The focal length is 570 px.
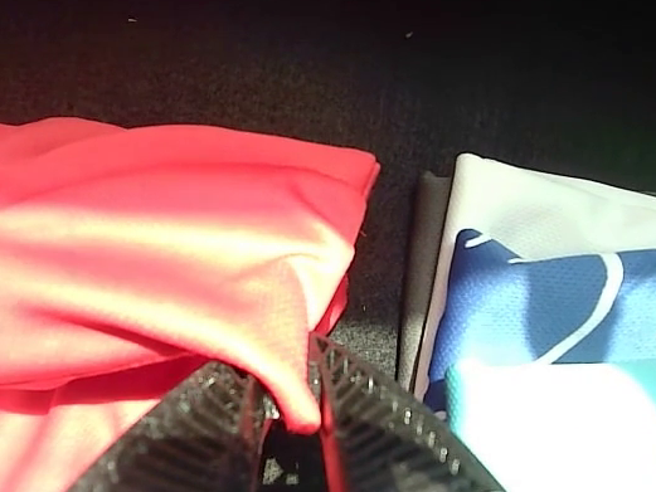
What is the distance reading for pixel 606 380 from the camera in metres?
0.13

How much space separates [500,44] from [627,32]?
0.05 m

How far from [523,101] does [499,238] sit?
0.194ft

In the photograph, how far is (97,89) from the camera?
186 millimetres

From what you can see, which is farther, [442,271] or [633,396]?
[442,271]

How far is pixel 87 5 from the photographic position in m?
0.19

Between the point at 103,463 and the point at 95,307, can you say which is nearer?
the point at 103,463

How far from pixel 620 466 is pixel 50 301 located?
13.0 cm

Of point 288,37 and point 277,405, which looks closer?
point 277,405

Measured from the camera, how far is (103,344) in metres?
0.13

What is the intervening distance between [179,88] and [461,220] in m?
0.10

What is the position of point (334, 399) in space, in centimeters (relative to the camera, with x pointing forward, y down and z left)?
(10.9, 2.9, -0.1)

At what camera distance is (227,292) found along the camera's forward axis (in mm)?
127

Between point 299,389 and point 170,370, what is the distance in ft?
0.13

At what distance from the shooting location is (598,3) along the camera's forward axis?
0.20m

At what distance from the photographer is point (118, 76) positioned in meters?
0.19

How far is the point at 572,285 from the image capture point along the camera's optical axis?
5.80 inches

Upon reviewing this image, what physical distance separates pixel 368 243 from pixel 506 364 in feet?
0.20

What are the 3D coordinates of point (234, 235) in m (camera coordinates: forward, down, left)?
(0.132, -0.002, 0.022)

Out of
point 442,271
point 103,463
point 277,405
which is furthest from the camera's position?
point 442,271

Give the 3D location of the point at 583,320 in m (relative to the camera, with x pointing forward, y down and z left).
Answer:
(0.149, 0.019, -0.065)

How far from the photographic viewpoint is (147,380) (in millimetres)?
141

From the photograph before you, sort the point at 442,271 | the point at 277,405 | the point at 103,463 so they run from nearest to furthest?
the point at 103,463, the point at 277,405, the point at 442,271
